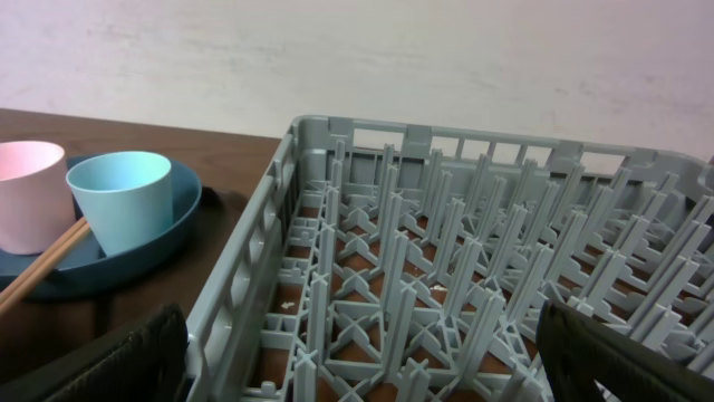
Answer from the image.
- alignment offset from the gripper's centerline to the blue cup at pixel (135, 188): left 16.9 centimeters, down 3.6 centimeters
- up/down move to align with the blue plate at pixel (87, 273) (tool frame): down 8.9 centimeters
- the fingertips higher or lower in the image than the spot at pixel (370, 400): higher
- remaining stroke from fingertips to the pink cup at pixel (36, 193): 19.1 centimeters
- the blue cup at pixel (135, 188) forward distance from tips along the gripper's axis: 18.3 centimeters
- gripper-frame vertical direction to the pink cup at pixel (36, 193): down
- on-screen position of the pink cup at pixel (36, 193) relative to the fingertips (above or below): above
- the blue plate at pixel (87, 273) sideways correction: left 19.8 centimeters
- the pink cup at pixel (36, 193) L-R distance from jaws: left 25.8 centimeters
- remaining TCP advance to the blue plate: 14.6 centimeters
